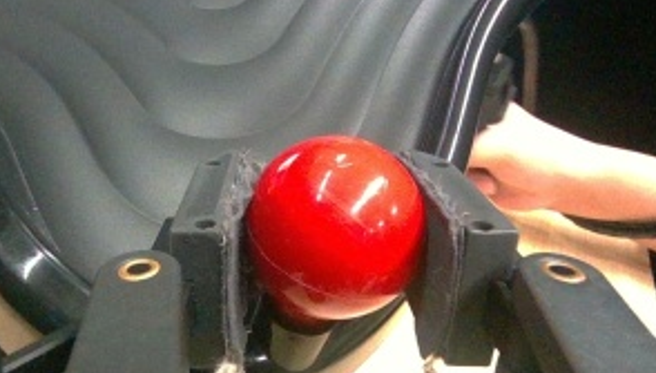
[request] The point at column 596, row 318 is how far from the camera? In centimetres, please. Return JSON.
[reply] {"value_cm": 6.6}
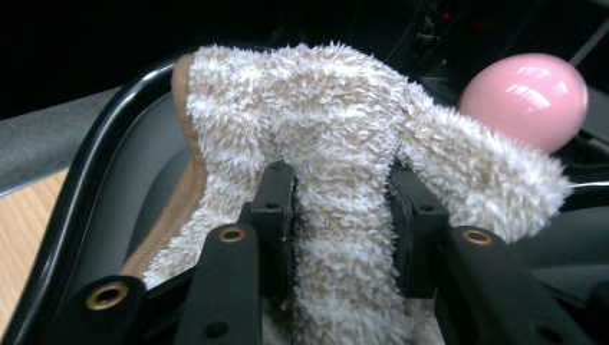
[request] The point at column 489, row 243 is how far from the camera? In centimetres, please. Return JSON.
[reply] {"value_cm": 7.0}
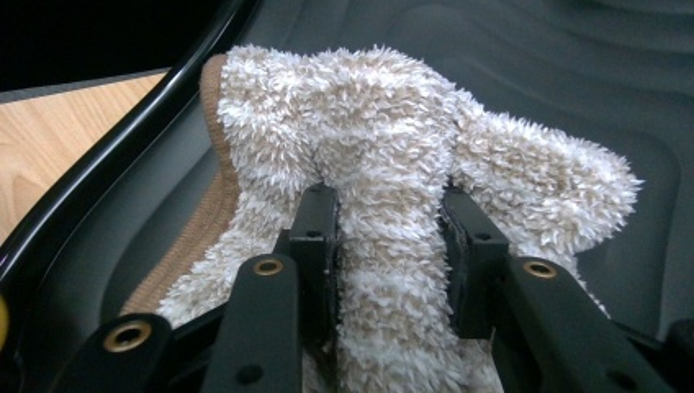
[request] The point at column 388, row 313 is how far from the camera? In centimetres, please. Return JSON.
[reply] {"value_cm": 8.5}
